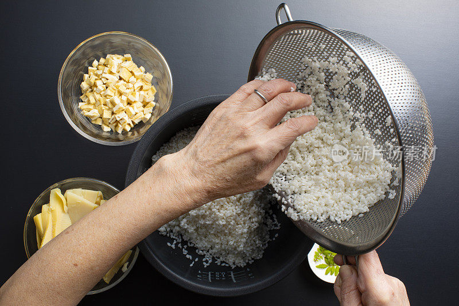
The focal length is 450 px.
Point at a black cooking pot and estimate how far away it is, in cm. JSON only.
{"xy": [213, 272], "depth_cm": 53.1}
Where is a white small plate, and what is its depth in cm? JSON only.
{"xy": [317, 270], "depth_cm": 58.1}
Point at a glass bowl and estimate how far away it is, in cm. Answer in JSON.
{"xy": [63, 188], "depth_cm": 55.8}
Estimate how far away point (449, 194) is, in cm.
61.6
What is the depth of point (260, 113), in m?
0.400
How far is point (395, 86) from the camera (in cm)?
42.6
